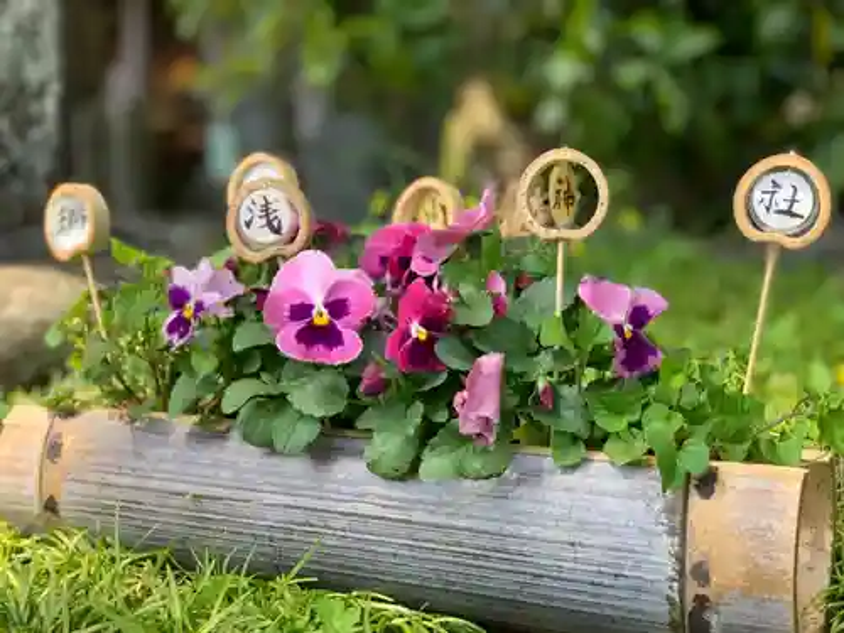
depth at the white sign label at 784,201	92.1 cm
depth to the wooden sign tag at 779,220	92.5 cm
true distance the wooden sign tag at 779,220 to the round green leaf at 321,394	25.7 cm
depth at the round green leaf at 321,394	95.2 cm
